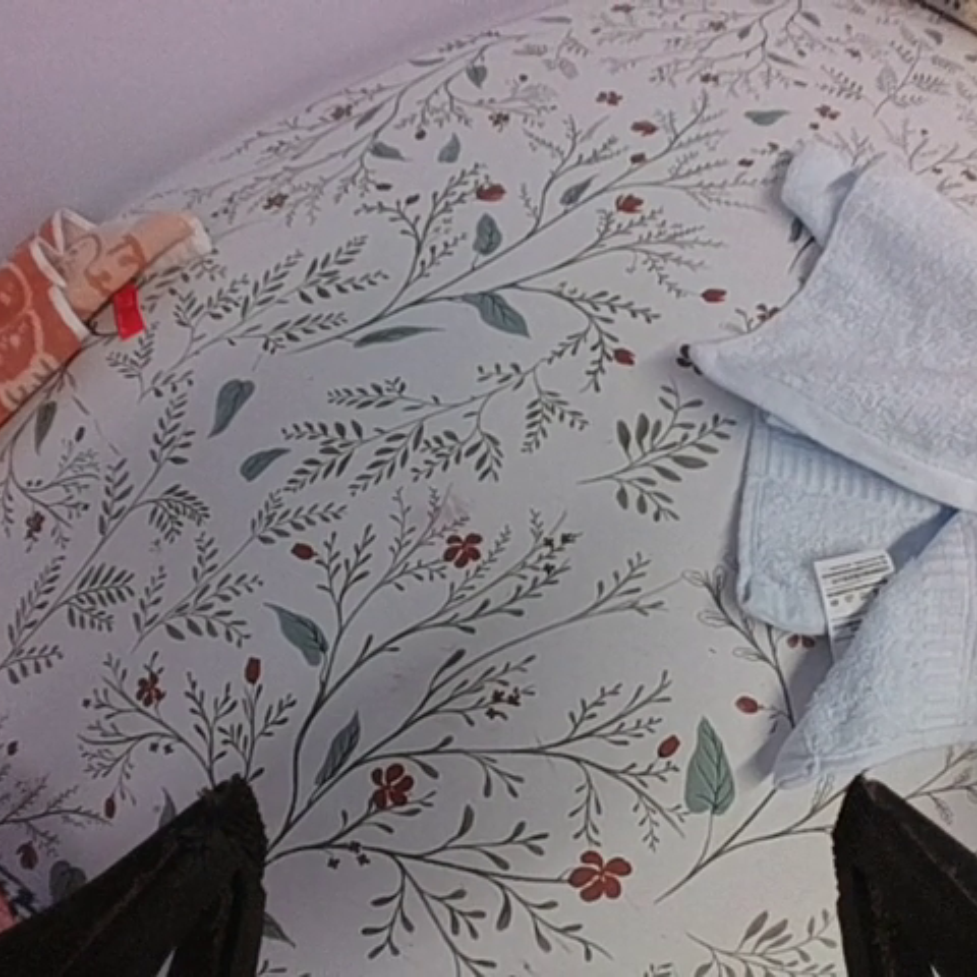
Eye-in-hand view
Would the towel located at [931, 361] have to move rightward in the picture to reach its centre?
no
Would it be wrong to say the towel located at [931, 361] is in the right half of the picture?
no
